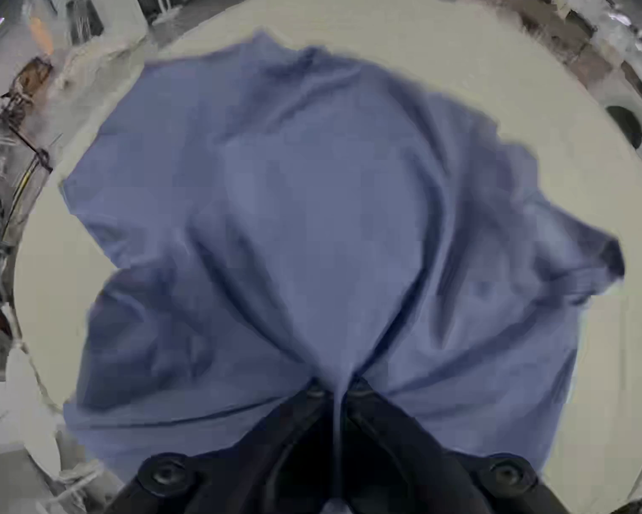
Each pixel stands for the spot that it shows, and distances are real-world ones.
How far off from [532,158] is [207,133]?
28.7 centimetres

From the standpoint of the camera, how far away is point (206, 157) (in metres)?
0.141

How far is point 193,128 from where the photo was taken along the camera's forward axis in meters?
0.143

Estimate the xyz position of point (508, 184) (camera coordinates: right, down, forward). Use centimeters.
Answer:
(15.4, -6.3, 15.5)

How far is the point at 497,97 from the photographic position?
187 mm

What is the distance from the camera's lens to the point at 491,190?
0.512ft

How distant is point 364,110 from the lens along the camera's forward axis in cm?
14.8

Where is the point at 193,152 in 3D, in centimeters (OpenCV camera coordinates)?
(-8.7, -7.2, 14.1)

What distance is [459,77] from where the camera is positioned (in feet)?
0.617

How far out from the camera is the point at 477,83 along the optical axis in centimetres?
19.0

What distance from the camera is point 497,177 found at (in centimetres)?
15.7

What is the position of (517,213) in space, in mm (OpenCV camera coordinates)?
(158, -37, 151)

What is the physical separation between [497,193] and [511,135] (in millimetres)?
88

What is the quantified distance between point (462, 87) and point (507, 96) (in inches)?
3.27

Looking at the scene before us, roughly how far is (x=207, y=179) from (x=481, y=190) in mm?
198

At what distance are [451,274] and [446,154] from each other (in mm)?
89

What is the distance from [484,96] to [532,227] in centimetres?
15.6

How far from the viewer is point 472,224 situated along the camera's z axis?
155 millimetres
